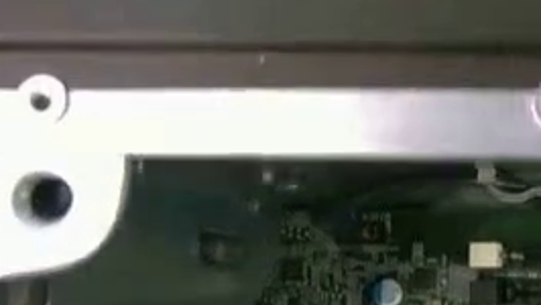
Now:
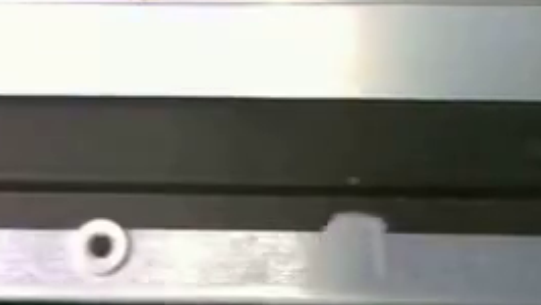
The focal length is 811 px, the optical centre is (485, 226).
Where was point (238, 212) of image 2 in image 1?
out of view
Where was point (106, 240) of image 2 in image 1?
out of view
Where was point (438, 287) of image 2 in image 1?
out of view
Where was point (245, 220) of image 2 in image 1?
out of view
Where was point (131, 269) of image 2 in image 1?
out of view
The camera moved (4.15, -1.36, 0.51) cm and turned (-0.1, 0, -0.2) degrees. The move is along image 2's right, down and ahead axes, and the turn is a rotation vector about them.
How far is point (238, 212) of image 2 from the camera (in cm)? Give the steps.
Match in image 1: out of view, so can't triangulate
Depth ~ 7.3 cm
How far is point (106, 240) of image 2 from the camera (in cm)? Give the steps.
Match in image 1: out of view, so can't triangulate
Depth ~ 7.3 cm
